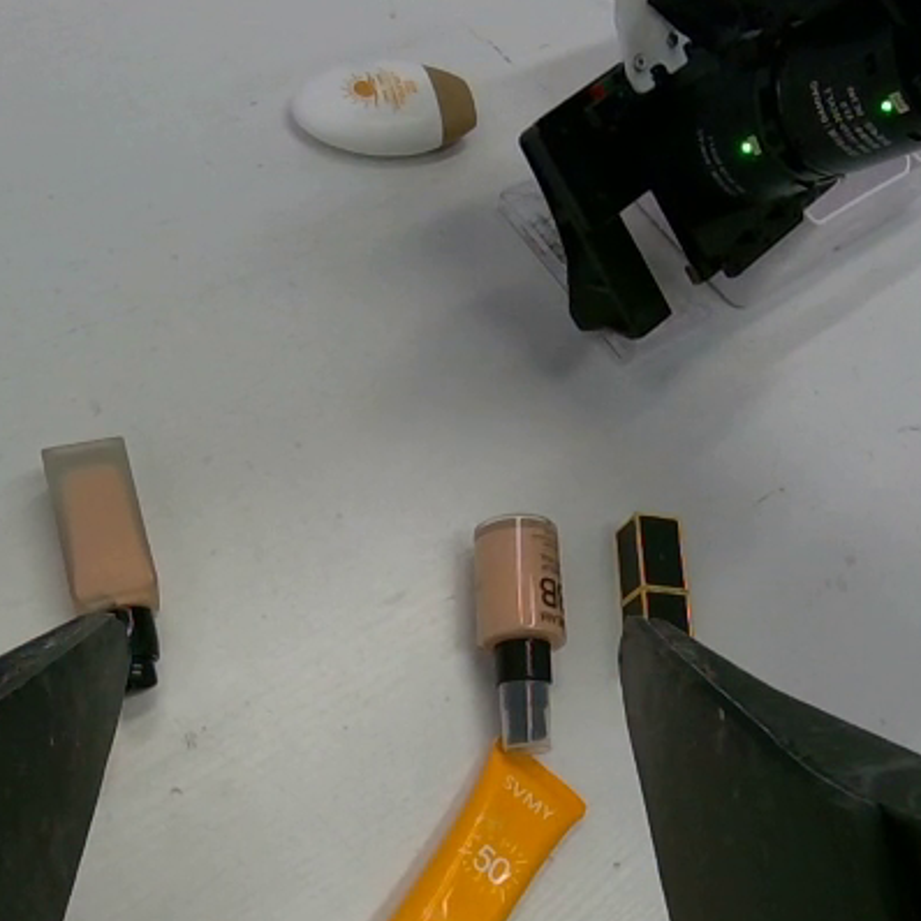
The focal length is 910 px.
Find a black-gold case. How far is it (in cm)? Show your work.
Position in the image: (651, 568)
Edges: (618, 576), (683, 572)
Size in the image = √((683 − 618)² + (576 − 572)²) = 65 px
Actual size ≈ 2.8 cm
Distance = focal length × actual size ÷ size in the image = 910 × 2.8 ÷ 65 = 39.2 cm
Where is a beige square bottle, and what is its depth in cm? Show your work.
Position in the image: (100, 524)
Edges: (83, 442), (136, 692)
Size in the image = √((136 − 83)² + (692 − 442)²) = 256 px
Actual size ≈ 10.0 cm
Distance = focal length × actual size ÷ size in the image = 910 × 10.0 ÷ 256 = 35.5 cm
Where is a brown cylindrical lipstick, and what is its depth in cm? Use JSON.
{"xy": [517, 581], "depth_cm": 36.8}
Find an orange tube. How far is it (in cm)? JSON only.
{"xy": [477, 885], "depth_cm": 33.0}
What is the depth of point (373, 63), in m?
0.493
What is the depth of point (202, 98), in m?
0.485
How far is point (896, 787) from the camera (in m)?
0.077
